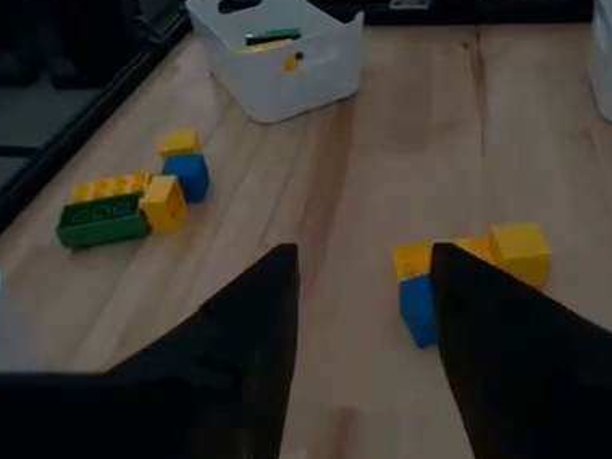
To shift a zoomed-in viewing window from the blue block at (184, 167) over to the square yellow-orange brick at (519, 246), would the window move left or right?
Right
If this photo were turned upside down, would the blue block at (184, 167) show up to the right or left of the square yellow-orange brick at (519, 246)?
Right
